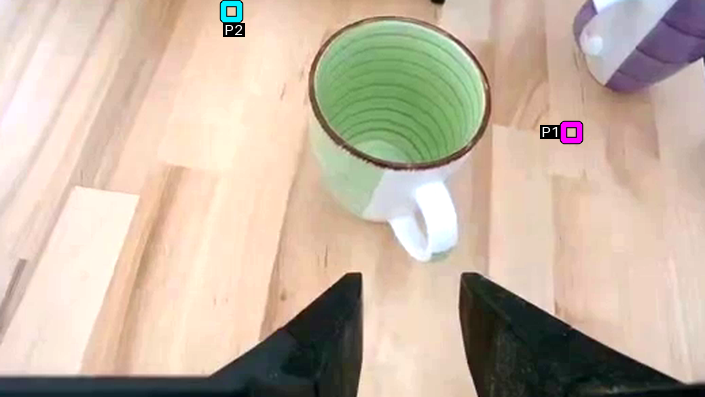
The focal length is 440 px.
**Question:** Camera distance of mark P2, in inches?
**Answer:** Looks like 14.1in.

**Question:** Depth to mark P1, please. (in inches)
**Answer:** Maybe 13.4in.

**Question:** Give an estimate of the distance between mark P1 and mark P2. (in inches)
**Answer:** Around 11.2in, point to point.

